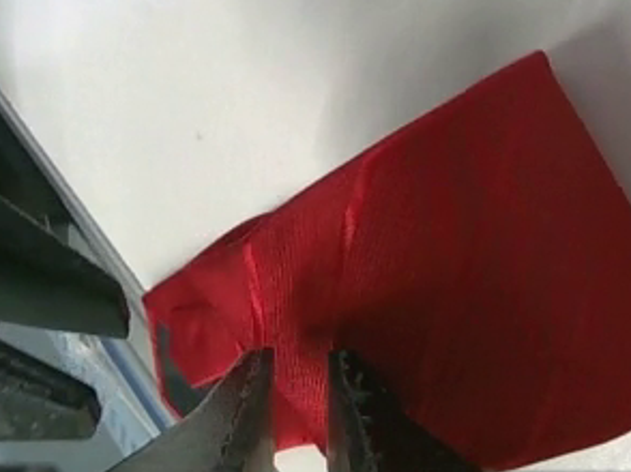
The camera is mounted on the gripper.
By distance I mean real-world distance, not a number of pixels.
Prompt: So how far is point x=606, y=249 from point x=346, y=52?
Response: 9.6 cm

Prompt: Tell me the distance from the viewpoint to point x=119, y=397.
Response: 42.2 cm

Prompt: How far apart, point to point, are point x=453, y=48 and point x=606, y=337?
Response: 7.3 cm

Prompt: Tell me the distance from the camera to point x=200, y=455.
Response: 10.2 cm

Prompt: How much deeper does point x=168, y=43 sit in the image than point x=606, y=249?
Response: 14.5 cm

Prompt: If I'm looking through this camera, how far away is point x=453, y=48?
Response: 18.3 cm

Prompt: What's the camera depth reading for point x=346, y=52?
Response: 21.3 cm

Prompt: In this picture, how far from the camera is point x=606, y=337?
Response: 14.7 cm

